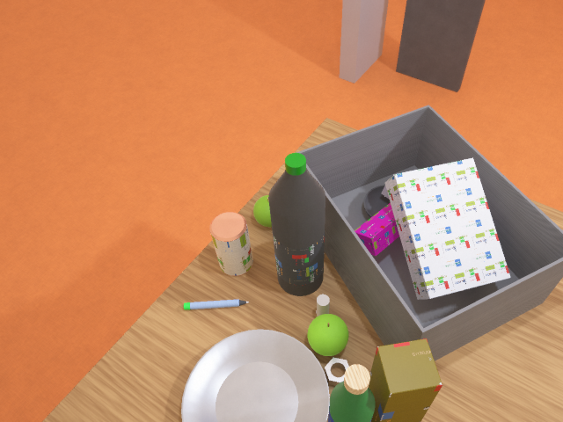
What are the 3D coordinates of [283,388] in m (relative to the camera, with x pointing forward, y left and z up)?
(0.774, -0.004, -0.289)

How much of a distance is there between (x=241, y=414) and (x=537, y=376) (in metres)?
0.485

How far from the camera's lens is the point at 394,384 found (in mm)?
582

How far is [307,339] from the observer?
82.9 centimetres

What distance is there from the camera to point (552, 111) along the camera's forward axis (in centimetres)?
218.2

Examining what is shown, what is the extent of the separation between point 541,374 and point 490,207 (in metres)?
0.300

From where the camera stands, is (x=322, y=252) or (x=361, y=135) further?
(x=361, y=135)

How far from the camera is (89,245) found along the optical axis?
183.3 centimetres

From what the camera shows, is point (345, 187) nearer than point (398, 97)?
Yes

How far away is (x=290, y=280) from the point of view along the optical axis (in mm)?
847

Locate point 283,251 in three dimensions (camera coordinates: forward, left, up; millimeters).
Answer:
(785, -4, -67)

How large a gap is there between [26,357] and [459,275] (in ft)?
4.620

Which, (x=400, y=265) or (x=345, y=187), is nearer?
(x=400, y=265)

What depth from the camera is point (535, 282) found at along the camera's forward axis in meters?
0.721

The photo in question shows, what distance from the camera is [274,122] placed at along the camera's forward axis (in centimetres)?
222.8

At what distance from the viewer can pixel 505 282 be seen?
2.862 ft

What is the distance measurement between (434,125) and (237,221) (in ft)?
1.456
